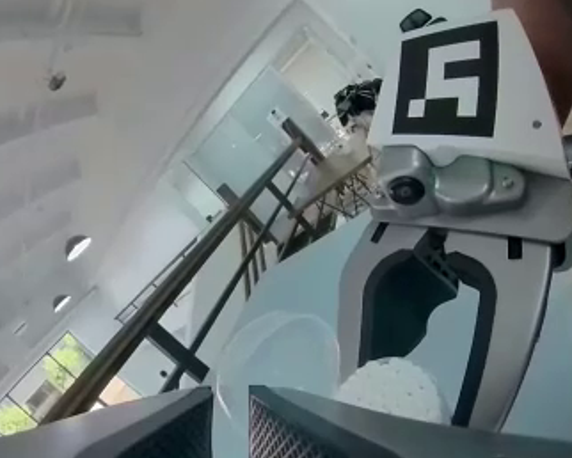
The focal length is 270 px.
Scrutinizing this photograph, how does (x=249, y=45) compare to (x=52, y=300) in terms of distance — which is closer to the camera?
(x=249, y=45)

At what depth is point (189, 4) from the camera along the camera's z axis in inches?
112.90

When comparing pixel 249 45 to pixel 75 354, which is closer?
pixel 249 45

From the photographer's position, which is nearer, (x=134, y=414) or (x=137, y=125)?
(x=134, y=414)

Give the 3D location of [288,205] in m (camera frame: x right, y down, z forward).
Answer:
(0.022, -0.178, 2.016)

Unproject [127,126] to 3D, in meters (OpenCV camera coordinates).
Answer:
(-2.522, -1.749, 3.798)

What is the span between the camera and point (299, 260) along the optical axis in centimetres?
99.4

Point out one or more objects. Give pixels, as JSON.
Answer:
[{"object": "clear lid", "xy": [278, 350]}]

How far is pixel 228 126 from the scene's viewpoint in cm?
524.0

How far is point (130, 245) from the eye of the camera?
16.637ft

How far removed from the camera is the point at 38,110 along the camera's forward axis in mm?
2486

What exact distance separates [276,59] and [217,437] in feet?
17.749

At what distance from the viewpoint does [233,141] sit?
17.489ft

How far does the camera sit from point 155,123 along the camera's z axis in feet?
12.528

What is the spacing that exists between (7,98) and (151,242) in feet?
11.897

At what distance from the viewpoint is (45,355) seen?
4.164 metres

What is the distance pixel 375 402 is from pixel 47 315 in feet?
24.444

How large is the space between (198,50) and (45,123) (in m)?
2.387
